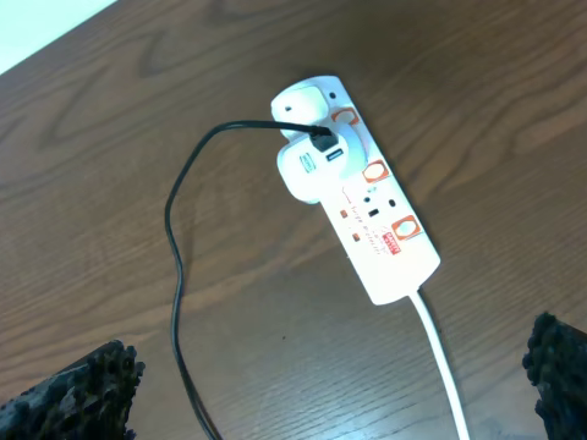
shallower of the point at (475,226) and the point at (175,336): The point at (475,226)
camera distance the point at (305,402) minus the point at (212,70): -57 mm
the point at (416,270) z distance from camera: 314 mm
